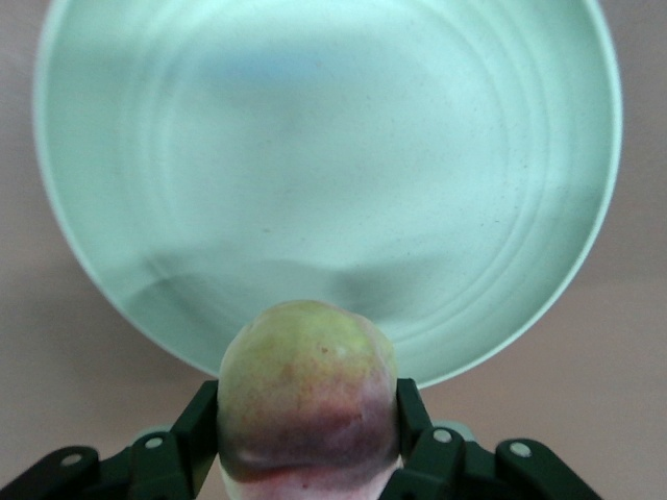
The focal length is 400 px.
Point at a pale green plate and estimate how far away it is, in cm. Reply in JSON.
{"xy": [399, 161], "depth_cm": 17.7}
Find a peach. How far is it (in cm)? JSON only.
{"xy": [306, 385], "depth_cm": 12.9}
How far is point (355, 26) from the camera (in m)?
0.151
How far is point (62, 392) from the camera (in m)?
0.263
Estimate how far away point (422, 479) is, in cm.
8.8
